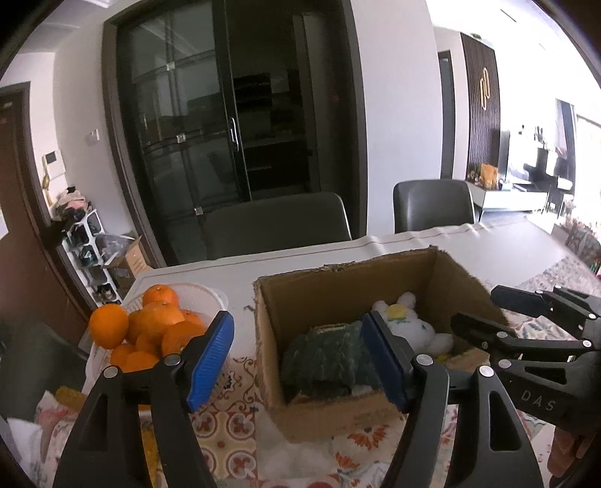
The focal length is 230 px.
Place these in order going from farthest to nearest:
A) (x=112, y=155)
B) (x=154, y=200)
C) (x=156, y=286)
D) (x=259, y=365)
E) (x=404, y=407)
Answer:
1. (x=154, y=200)
2. (x=112, y=155)
3. (x=156, y=286)
4. (x=259, y=365)
5. (x=404, y=407)

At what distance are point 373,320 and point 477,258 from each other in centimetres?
54.4

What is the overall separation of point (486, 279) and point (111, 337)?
0.732m

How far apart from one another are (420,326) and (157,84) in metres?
1.657

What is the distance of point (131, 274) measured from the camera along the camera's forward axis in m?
1.270

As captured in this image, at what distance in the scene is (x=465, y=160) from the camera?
6.822ft

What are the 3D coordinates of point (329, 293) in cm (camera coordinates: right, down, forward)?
(3.7, 4.5, 26.5)

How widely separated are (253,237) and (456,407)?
1.810 feet

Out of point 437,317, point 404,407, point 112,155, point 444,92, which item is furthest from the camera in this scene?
point 444,92

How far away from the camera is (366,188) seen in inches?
53.60

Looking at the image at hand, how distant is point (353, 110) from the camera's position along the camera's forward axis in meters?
1.138

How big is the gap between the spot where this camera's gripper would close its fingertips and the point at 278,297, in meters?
0.131

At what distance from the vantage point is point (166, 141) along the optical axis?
1142mm

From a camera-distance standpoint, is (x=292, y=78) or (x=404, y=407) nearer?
(x=404, y=407)

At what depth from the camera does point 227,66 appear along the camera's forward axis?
3.089 feet

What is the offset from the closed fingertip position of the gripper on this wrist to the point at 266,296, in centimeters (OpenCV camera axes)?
(-3.5, 1.1, 12.3)

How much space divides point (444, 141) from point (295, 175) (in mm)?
2255

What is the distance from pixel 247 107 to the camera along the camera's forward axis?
4.102 ft

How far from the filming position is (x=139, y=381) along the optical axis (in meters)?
0.063

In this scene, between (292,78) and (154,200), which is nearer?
(292,78)

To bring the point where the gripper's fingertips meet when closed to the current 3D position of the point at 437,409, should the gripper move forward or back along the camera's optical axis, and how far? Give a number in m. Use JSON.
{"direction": "back", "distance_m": 0.081}

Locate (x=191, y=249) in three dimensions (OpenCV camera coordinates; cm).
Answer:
(-79.0, -4.4, 158.7)

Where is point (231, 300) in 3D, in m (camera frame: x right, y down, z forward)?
(-0.131, 0.089, 0.442)

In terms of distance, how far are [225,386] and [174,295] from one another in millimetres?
178

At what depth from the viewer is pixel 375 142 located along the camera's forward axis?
1202 millimetres

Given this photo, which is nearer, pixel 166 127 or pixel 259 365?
pixel 259 365

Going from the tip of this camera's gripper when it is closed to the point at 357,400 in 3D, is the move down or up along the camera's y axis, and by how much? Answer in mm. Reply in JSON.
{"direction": "down", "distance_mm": 63}
